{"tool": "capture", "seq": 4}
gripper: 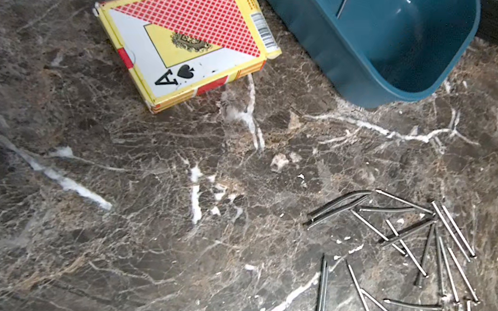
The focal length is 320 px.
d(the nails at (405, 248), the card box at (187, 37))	25 cm
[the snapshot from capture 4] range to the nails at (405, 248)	28 cm
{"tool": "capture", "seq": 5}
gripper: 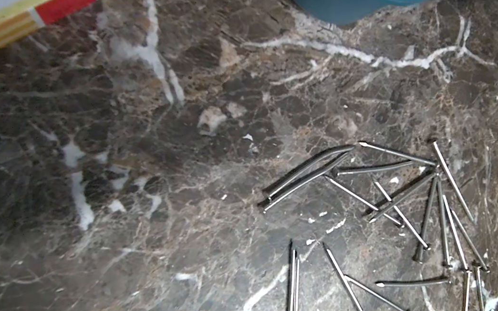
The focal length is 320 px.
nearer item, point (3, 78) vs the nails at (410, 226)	point (3, 78)
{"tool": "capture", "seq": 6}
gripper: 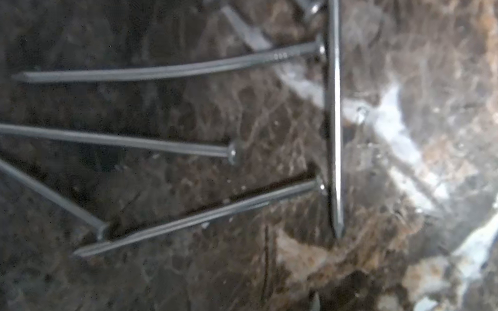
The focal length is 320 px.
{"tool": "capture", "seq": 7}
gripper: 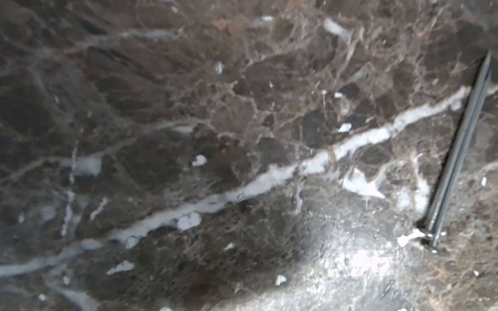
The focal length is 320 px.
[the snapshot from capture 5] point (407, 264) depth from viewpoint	23 cm
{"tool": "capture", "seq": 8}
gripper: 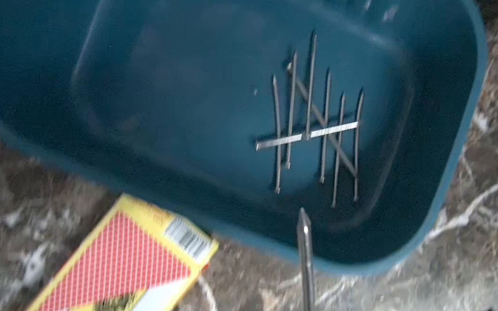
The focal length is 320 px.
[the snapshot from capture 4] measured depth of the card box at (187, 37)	25 cm
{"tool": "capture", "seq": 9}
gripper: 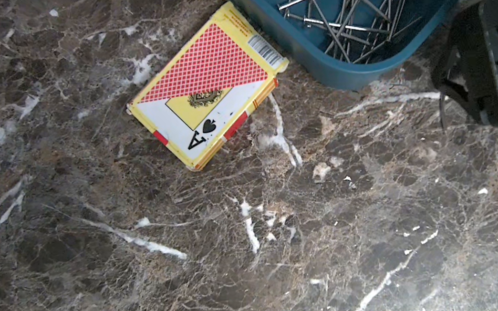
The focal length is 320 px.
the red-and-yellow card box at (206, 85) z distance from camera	26 cm
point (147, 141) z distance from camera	28 cm
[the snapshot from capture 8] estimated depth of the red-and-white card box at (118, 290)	21 cm
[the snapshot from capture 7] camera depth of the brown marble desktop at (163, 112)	12 cm
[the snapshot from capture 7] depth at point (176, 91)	12 cm
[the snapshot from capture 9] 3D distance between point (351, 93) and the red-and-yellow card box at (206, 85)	11 cm
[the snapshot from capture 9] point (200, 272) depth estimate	26 cm
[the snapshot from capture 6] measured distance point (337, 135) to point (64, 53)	7 cm
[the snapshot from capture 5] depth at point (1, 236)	16 cm
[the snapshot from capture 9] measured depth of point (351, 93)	26 cm
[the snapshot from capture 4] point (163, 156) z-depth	25 cm
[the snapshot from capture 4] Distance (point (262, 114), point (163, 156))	8 cm
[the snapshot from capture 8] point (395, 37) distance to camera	22 cm
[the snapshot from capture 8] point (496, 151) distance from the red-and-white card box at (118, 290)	28 cm
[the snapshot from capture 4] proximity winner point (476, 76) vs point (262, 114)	point (262, 114)
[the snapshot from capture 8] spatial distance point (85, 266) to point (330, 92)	19 cm
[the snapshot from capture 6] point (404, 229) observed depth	8 cm
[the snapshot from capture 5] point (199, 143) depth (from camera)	19 cm
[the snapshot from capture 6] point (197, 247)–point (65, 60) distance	5 cm
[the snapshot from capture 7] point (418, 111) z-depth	12 cm
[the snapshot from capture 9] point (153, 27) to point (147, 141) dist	9 cm
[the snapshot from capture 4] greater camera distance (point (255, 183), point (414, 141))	point (414, 141)
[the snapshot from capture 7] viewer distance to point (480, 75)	12 cm
